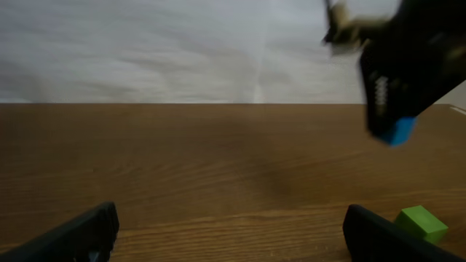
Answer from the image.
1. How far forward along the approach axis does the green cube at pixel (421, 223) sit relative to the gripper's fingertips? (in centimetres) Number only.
10.1
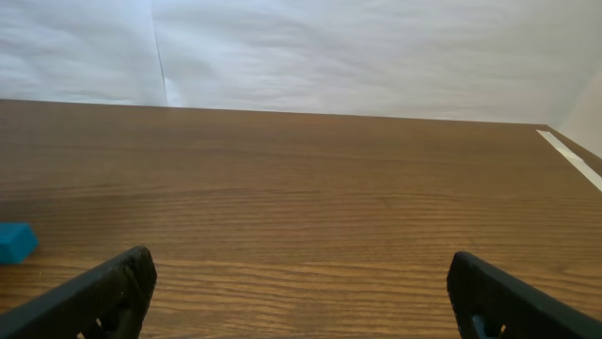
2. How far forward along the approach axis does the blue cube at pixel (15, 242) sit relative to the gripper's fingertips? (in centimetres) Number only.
14.0
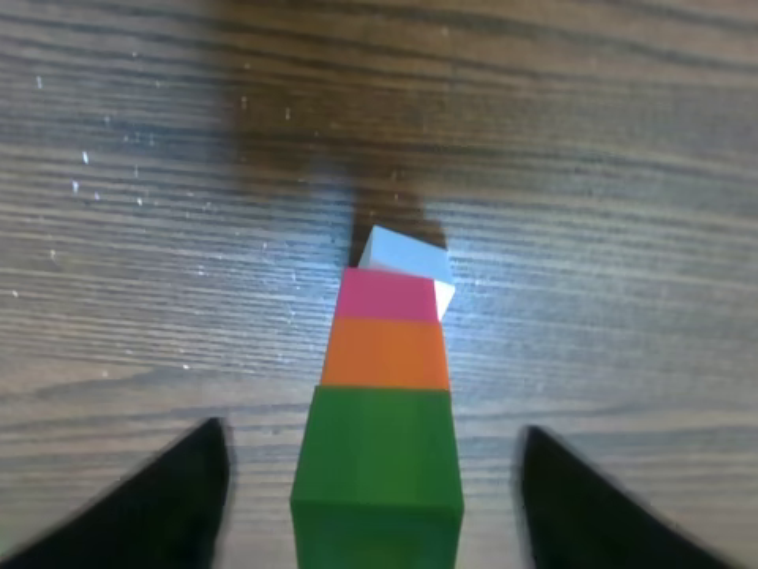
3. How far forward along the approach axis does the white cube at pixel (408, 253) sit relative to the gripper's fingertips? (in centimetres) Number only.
7.1
